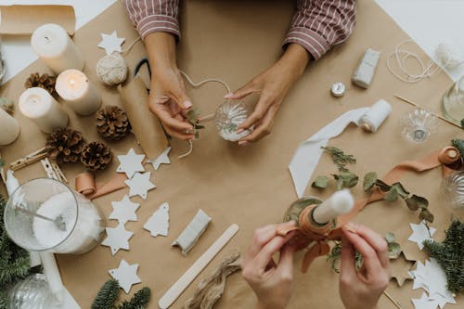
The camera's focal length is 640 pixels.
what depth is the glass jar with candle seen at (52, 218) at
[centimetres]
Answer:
99.3 cm
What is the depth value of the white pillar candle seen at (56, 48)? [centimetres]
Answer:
106.0 cm
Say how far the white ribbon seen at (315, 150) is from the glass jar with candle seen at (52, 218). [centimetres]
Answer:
44.9 cm
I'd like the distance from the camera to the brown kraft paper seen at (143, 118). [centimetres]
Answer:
109.5 cm
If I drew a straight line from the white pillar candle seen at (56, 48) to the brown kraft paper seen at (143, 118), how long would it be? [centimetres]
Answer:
18.3 cm
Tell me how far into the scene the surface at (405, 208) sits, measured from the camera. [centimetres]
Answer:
107.6 cm
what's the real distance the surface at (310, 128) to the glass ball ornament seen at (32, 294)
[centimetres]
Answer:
53.6 cm
